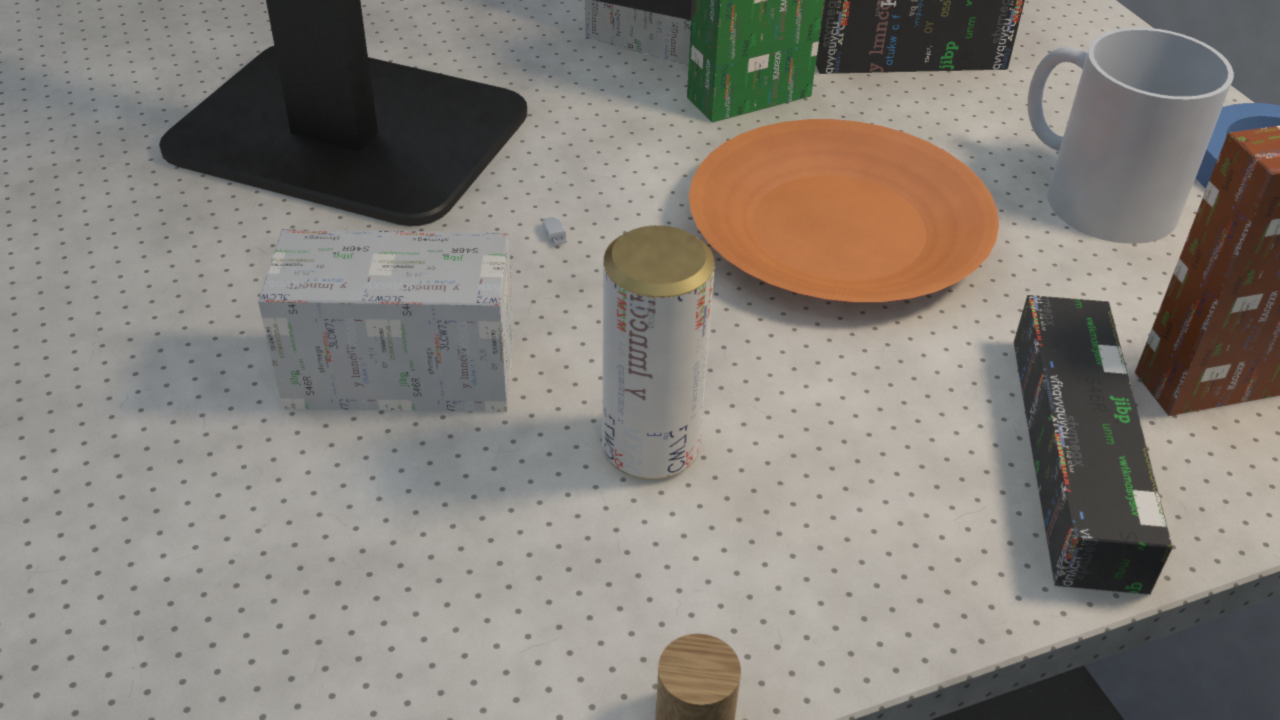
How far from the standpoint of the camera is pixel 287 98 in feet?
2.902

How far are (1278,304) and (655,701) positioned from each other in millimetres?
393

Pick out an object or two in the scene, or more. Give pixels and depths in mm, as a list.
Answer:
- plug [554,230]: 835 mm
- cylinder [697,679]: 555 mm

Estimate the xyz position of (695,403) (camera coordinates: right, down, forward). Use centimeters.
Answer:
(2.8, 2.2, 66.1)

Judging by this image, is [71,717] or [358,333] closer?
[71,717]

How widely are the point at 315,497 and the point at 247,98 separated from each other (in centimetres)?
38.7

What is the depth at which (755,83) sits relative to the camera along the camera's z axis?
94.2cm

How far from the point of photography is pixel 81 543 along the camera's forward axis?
0.649 metres

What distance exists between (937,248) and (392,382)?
14.09 inches

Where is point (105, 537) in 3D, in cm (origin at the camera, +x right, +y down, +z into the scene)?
(-26.9, 8.9, 65.3)

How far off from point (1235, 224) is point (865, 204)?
266mm

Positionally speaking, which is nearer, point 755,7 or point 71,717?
point 71,717

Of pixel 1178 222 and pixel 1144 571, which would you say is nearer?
pixel 1144 571

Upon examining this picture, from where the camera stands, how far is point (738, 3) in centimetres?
88.9

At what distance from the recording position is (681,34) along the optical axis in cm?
99.0

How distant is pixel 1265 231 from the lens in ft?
2.126

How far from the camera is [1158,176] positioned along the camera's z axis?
81.6 centimetres

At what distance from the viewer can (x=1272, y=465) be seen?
0.708 m
